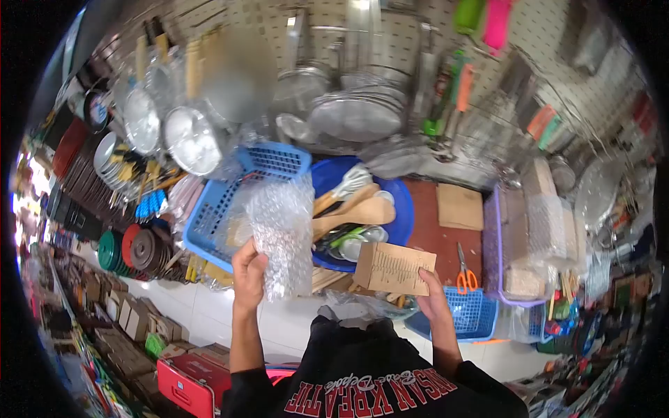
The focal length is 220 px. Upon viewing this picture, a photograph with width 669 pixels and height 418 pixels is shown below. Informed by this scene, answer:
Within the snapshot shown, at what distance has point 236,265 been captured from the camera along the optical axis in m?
0.25

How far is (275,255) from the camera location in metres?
0.25

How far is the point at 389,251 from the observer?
0.35 metres

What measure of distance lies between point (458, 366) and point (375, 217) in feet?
1.51

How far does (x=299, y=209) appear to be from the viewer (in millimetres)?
306

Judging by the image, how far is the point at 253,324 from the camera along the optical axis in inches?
11.73

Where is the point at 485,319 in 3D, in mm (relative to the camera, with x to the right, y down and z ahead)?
(772, 589, 863)

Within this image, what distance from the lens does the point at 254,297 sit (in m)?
0.25

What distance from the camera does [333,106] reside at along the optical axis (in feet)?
1.05

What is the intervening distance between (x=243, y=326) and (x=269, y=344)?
1.35 meters

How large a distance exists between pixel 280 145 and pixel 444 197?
2.017 feet

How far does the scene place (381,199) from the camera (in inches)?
25.34

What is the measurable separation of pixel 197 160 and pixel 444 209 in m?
0.81

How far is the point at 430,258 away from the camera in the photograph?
37.4 cm

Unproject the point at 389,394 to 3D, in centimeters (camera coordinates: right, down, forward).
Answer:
(6.2, 24.6, 20.1)

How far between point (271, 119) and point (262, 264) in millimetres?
409

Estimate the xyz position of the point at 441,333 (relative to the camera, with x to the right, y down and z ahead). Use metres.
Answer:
(0.199, 0.249, 0.350)
